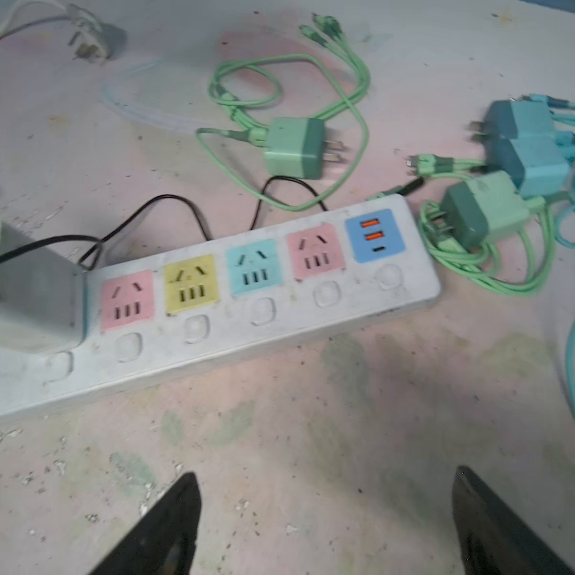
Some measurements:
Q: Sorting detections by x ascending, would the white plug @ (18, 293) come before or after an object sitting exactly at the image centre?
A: before
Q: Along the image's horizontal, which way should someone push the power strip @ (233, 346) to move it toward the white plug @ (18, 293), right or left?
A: left
